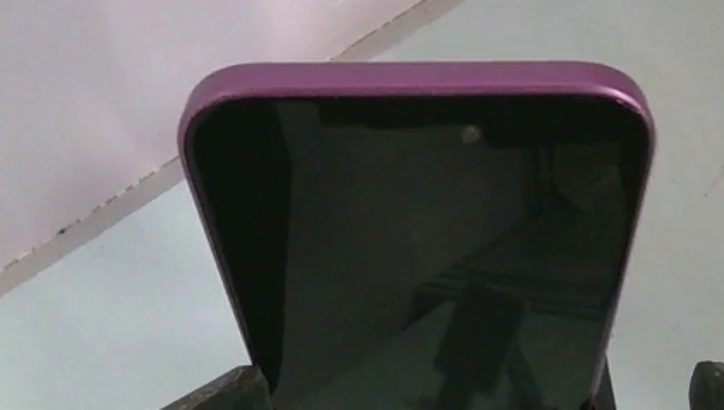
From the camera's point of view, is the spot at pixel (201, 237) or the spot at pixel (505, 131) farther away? spot at pixel (201, 237)
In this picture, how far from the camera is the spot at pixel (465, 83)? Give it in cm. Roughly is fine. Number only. 11
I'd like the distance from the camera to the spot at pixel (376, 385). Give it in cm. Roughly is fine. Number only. 15
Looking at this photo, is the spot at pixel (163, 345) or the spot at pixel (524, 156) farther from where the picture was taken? spot at pixel (163, 345)
